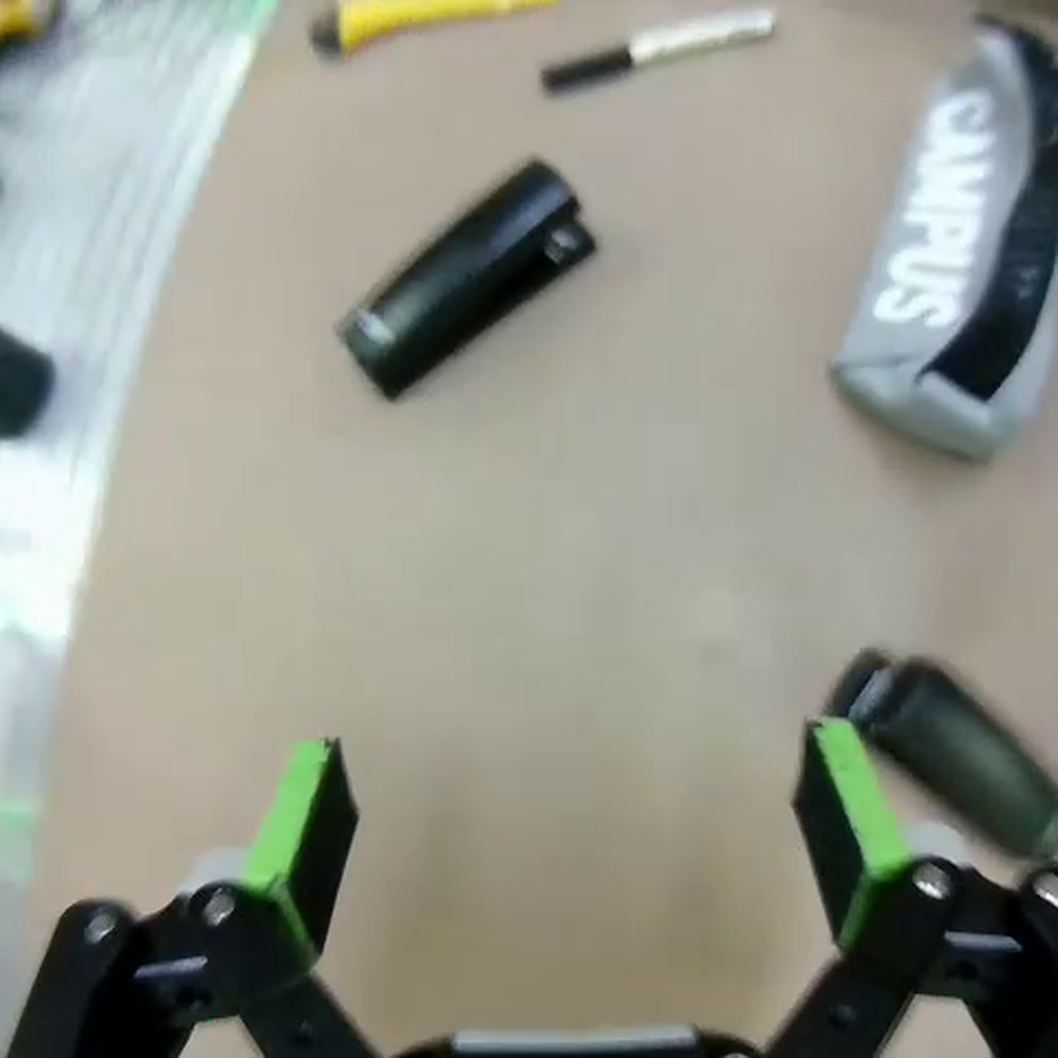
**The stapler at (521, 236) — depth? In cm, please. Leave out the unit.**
31.3

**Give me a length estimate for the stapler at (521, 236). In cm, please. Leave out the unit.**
11.1

